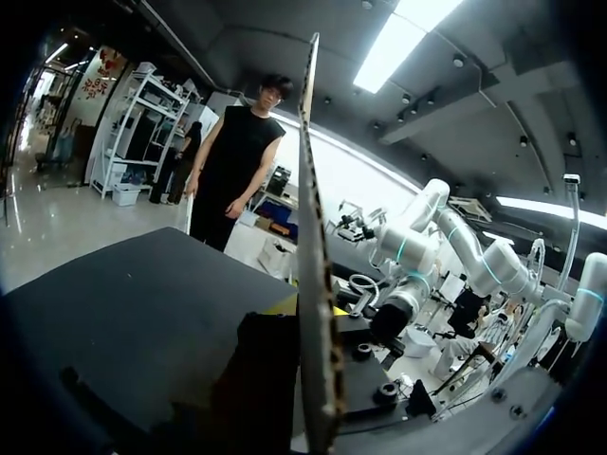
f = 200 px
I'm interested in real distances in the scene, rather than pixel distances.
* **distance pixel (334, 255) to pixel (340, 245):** 54.5 cm
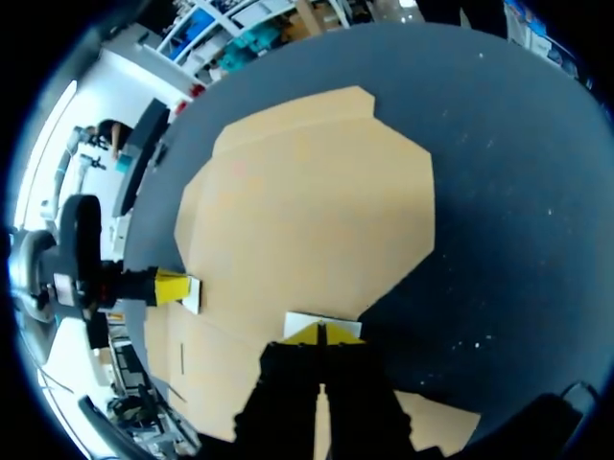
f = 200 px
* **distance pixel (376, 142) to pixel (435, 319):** 11.4 cm
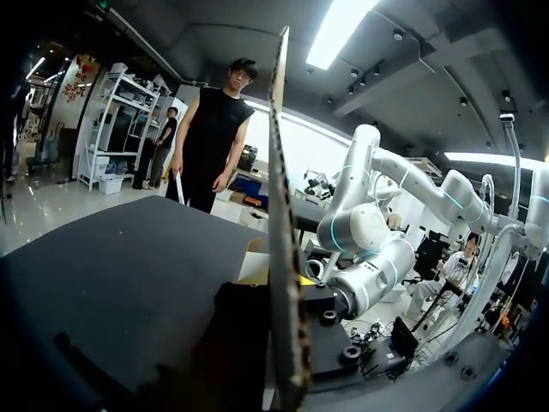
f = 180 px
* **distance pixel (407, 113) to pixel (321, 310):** 452.0 cm
